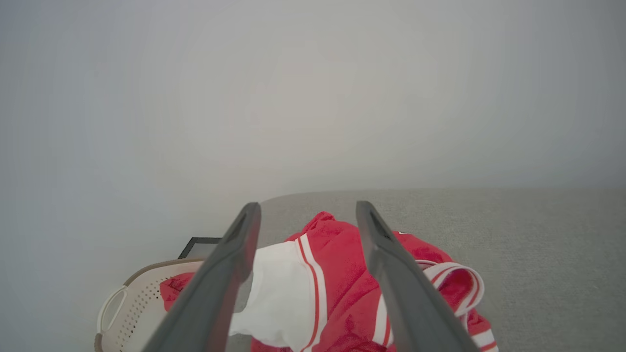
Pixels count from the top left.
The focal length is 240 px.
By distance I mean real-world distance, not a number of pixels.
est. distance pixel [550, 55] to pixel [360, 24] - 35.5 cm.
measured depth of the cream laundry basket - 57.3 cm.
pixel [499, 76] camera depth - 44.4 cm.
